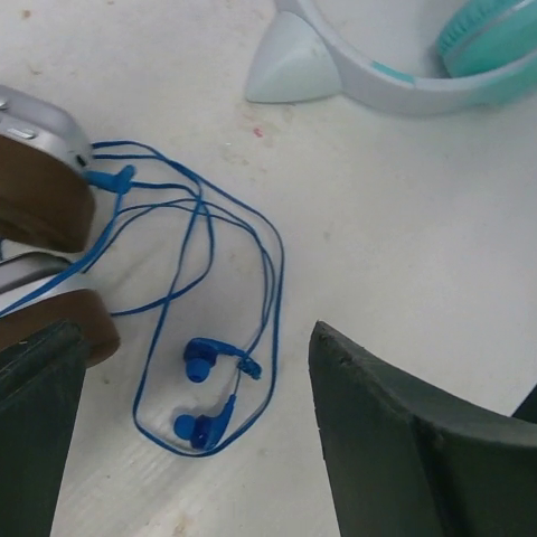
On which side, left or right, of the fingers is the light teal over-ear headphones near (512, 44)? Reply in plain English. Compared with the jaws, the light teal over-ear headphones near (512, 44) is off to the right.
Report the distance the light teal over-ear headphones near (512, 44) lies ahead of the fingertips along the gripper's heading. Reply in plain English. Depth-wise, along the approach, the light teal over-ear headphones near (512, 44) lies in front of the fingers by 5.9 in.
